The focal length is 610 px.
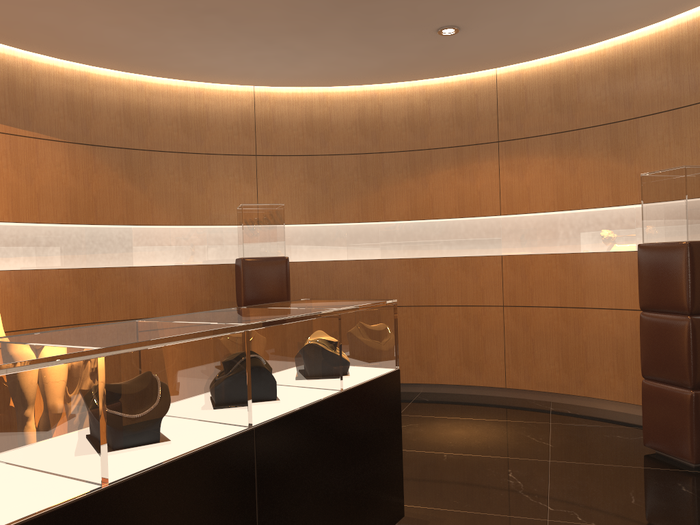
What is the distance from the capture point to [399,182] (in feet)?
21.4

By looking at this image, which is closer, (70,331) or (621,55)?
(70,331)

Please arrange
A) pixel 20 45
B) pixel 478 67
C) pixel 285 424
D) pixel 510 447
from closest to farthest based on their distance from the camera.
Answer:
pixel 285 424 → pixel 510 447 → pixel 20 45 → pixel 478 67

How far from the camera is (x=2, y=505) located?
1387 mm

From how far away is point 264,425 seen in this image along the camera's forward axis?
223cm

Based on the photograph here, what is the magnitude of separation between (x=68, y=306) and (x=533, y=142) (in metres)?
4.64

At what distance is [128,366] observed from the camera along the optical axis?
1.71 meters

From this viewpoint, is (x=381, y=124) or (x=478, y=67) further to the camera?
(x=381, y=124)

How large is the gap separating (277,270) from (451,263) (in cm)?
188

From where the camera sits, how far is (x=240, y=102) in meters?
6.44

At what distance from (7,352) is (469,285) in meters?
5.16

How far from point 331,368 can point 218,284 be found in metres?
3.91

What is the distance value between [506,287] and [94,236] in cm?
403

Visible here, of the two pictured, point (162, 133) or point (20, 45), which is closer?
point (20, 45)

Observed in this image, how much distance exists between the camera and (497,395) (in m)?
6.24

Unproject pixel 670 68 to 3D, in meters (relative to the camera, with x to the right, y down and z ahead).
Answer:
(2.63, -1.60, 4.98)

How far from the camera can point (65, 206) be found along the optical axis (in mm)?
5493

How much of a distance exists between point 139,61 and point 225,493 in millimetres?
4587

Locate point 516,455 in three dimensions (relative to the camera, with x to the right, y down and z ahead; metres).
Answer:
(1.20, 1.39, 4.37)

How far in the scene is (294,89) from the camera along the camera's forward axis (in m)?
6.56

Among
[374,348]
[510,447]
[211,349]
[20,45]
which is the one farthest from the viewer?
[20,45]

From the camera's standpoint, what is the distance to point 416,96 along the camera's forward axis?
6.47 meters

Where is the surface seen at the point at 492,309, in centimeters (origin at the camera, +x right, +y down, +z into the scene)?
(146, 48, 619)
